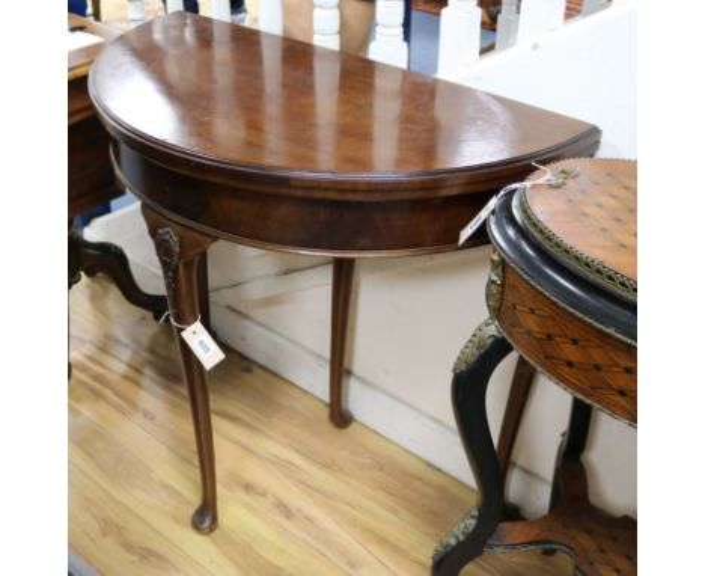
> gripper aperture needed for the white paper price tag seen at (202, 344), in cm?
3.4 cm
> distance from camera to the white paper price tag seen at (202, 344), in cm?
178.7 cm
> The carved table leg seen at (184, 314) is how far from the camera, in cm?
178.1 cm
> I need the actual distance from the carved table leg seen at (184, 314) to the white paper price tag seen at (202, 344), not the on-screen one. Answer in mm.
53 mm
